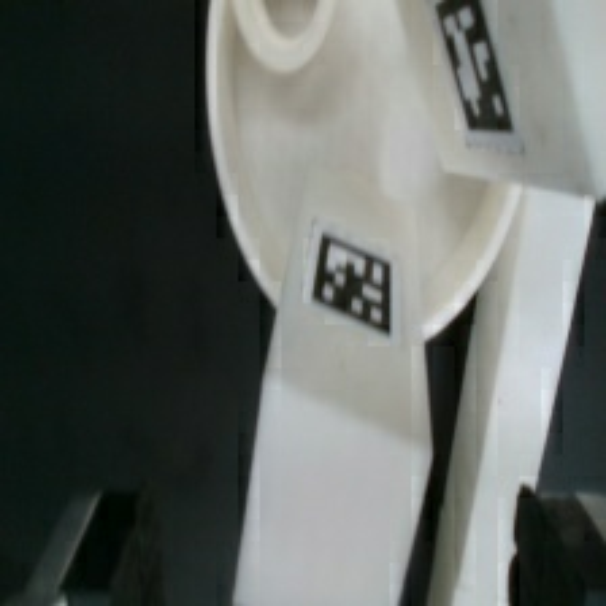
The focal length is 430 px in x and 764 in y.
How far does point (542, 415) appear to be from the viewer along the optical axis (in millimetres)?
148

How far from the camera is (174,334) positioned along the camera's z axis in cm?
18.9

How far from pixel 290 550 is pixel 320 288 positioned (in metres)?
0.036

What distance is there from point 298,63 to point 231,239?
0.182 feet

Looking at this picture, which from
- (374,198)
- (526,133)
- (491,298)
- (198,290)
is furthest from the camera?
(198,290)

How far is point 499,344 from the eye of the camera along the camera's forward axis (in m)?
0.147

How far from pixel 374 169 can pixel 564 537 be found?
104 millimetres

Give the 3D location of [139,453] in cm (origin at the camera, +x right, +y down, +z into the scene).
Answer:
(-8.0, 4.1, 20.3)

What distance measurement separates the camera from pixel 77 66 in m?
0.170

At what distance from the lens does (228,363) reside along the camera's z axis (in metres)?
0.190

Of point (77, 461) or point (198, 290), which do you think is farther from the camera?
point (77, 461)

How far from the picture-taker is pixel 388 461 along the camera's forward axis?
0.087 m

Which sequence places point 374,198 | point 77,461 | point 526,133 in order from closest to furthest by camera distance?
1. point 526,133
2. point 374,198
3. point 77,461

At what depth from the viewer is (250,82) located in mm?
157

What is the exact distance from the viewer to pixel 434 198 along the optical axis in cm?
16.0

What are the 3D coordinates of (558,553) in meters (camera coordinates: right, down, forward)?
(0.041, 0.024, 0.071)

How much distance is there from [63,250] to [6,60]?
0.155ft

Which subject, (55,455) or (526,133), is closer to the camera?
(526,133)

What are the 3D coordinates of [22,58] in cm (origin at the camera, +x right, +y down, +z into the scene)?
(-11.4, -5.4, 17.2)

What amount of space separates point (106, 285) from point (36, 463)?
0.070 meters

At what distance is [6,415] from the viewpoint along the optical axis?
0.676 ft

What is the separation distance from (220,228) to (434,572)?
0.130 metres
